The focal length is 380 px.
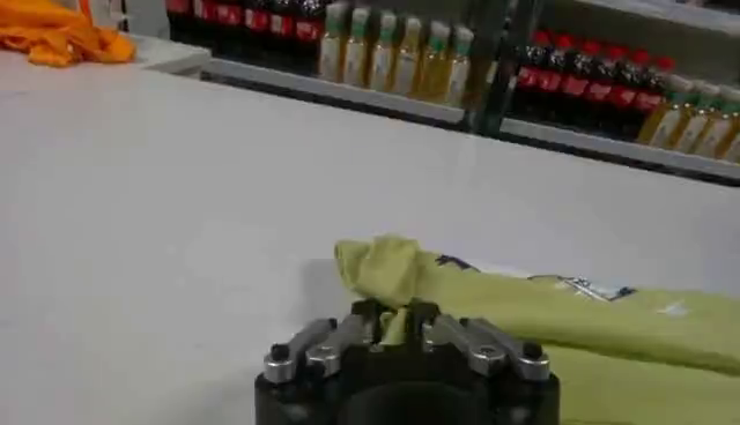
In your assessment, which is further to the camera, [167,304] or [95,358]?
[167,304]

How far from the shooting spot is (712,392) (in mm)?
209

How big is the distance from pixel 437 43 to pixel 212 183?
2.973ft

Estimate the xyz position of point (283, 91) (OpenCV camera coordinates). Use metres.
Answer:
(-0.291, -0.419, 1.271)

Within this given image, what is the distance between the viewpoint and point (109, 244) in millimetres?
236

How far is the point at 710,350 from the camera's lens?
0.230 m

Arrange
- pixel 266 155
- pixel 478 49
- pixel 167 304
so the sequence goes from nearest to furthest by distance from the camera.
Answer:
pixel 167 304 → pixel 266 155 → pixel 478 49

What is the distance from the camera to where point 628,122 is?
1.118 m

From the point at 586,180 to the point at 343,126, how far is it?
34.8cm

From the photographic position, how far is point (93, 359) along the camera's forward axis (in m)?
0.170

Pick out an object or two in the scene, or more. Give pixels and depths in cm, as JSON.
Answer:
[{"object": "T-shirt", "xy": [555, 323], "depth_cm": 22.0}]

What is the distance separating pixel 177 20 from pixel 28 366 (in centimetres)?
112.4

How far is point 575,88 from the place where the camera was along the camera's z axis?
1073mm

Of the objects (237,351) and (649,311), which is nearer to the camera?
(237,351)

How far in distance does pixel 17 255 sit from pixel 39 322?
6.0 centimetres

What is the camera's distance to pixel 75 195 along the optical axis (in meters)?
0.273

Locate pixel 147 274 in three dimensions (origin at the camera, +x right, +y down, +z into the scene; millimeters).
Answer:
(-130, 33, 220)

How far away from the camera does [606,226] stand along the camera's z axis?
406 millimetres
